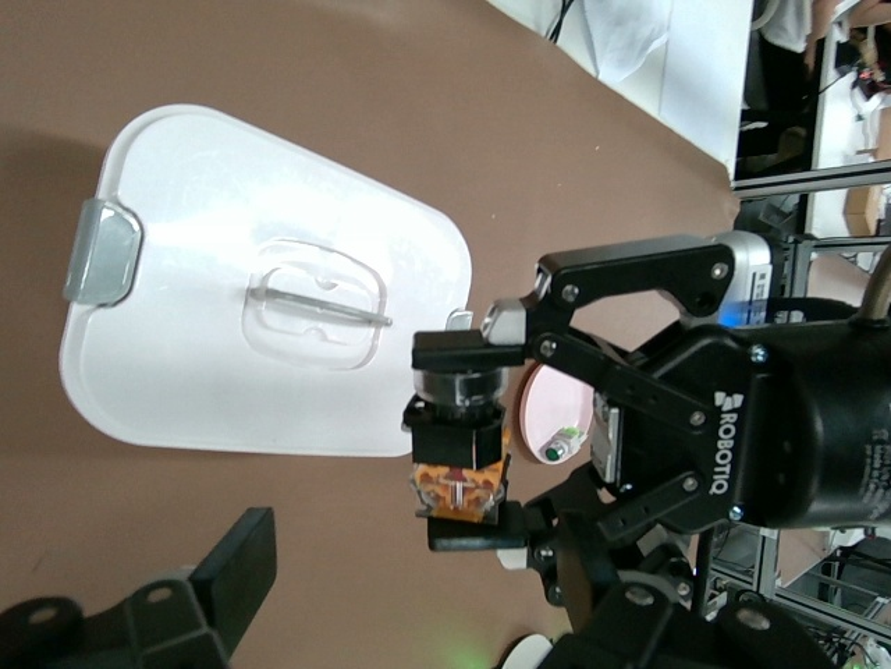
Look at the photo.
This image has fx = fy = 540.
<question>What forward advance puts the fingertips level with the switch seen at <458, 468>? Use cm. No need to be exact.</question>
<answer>5</answer>
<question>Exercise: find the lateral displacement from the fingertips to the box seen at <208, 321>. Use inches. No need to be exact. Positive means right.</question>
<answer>-6</answer>
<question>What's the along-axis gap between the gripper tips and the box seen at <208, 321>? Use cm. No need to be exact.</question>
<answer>22</answer>
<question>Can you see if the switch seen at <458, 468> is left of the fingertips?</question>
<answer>No</answer>
